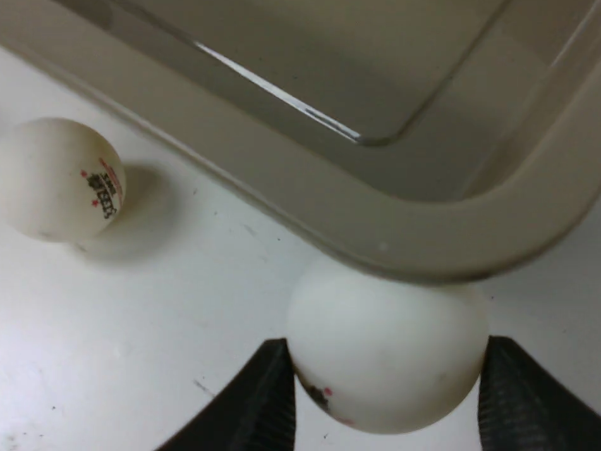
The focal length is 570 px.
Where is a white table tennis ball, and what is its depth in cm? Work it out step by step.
Pixel: (55, 171)
Endpoints: (56, 118), (56, 241)
Span in pixels = 241 − 118 = 123 px
Real span ≈ 3.8 cm
Distance = focal length × real span ÷ span in pixels = 570 × 3.8 ÷ 123 = 17.6 cm
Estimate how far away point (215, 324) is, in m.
0.190
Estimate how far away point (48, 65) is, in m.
0.115
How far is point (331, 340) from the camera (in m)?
0.096
